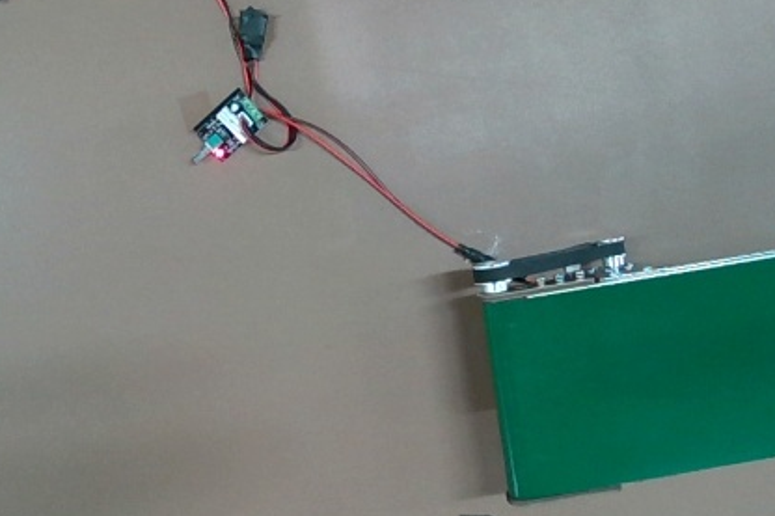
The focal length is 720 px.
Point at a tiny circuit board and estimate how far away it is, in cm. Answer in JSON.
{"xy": [237, 116], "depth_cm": 56.0}
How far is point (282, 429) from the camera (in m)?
0.59
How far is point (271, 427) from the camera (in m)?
0.59
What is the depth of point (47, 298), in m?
0.58
